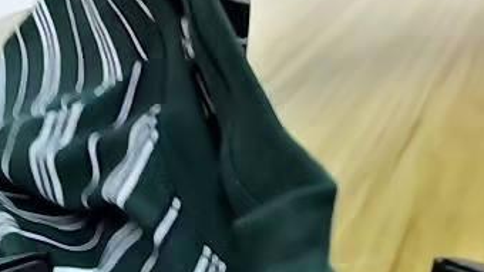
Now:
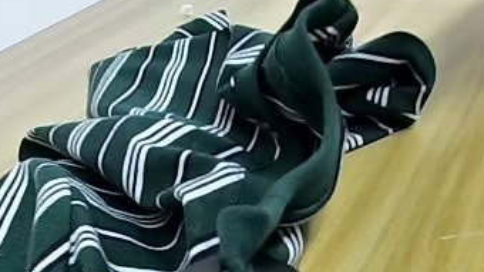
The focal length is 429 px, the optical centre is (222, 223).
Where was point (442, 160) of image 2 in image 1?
[351, 183]
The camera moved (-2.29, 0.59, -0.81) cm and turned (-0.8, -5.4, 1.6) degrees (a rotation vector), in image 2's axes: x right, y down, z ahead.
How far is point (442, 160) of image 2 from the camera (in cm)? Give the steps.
Match in image 1: (351, 183)
Lens distortion: small
Without the rotation = (351, 183) rotated by (0.8, 5.4, -1.6) degrees = (395, 171)
Shift in x = 395 - 442 = -47 px
Pixels from centre = 395 - 222 = 173 px
Depth = (focal length * move right - pixels from centre * move ahead) / shift = (429 * (-2.29) - 173 * (-0.81)) / (-47) = (-982.41 - (-140.13)) / (-47) = -842.28 / (-47) = 17.9 cm
